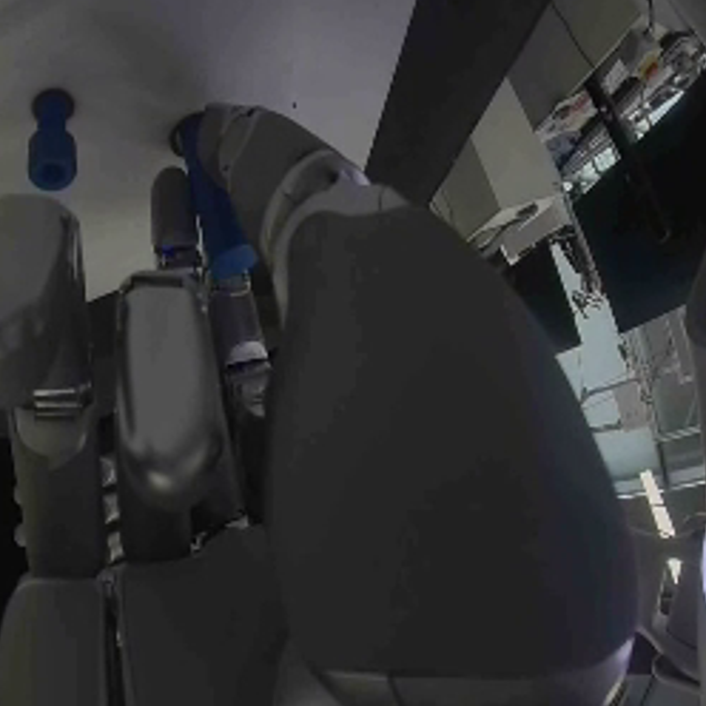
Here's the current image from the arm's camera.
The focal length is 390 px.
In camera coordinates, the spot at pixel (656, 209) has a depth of 75.4 cm.
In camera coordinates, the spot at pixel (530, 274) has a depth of 143.4 cm.
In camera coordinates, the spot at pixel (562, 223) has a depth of 235.7 cm.
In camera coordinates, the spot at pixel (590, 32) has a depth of 66.7 cm.
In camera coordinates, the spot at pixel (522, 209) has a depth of 137.0 cm.
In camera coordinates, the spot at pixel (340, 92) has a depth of 14.0 cm.
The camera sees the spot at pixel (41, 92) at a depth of 6.9 cm.
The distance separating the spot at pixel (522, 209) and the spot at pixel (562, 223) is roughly 127.9 cm.
